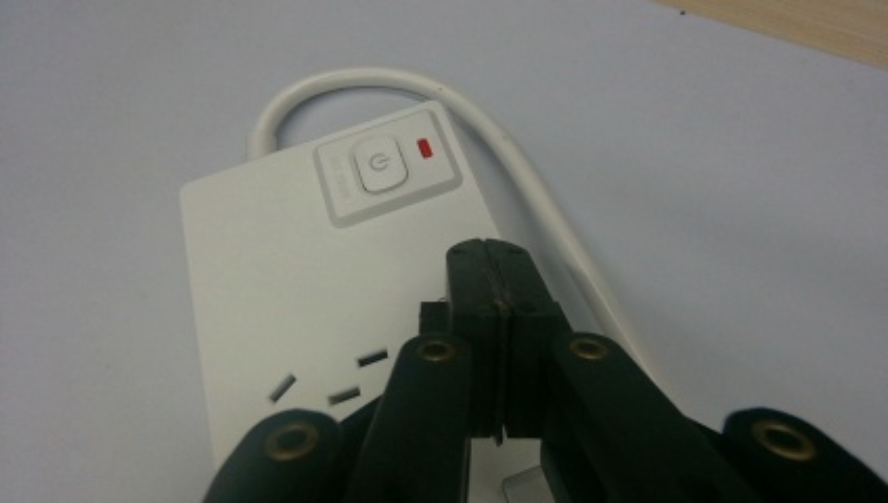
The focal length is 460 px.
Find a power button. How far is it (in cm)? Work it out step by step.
Pixel: (378, 151)
Edges: (360, 170), (401, 156)
Apparent span = sqrt((401 - 360)^2 + (170 - 156)^2) = 43 px
Actual span ≈ 1.3 cm
Depth = focal length * actual span / apparent span = 460 * 1.3 / 43 = 13.9 cm
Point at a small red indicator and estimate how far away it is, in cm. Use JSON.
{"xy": [424, 143], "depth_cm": 13.2}
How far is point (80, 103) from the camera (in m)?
0.186
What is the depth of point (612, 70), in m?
0.171
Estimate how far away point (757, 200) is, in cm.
14.6
